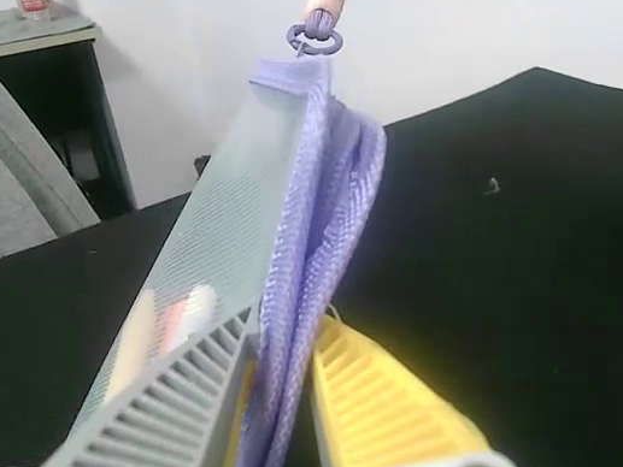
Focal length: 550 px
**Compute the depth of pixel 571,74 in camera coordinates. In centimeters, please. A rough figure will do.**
69 cm

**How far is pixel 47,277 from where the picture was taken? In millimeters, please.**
404 mm

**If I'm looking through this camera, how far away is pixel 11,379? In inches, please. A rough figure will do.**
13 in

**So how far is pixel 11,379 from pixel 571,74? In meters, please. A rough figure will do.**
0.68 m

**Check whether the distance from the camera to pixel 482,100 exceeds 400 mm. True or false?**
True

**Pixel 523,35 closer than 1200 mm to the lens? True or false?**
True

